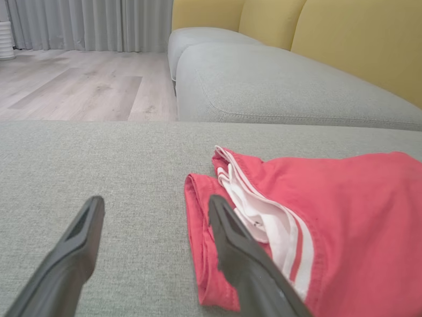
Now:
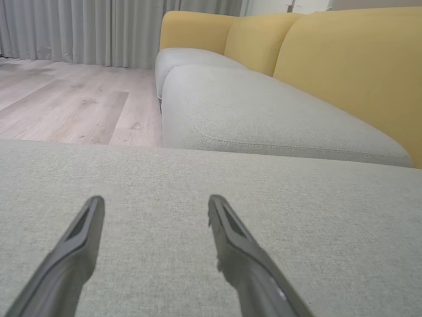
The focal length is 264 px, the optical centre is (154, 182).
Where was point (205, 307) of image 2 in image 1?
hidden
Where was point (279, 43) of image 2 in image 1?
[296, 15]
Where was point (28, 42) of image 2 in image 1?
[40, 32]
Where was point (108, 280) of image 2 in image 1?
[138, 230]
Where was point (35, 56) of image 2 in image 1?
[47, 46]
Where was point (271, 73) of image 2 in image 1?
[288, 47]
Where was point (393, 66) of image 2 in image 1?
[417, 31]
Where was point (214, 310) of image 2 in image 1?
hidden
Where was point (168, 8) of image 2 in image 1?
out of view
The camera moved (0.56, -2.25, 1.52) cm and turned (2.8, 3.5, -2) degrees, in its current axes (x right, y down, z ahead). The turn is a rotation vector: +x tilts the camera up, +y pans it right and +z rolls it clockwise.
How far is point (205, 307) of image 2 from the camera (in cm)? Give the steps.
In image 1: hidden, so can't triangulate
Depth by eye ≈ 16.8 cm
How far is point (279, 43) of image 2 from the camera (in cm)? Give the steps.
In image 1: (296, 15)
Lens distortion: too large to triangulate
Depth by eye ≈ 146.4 cm
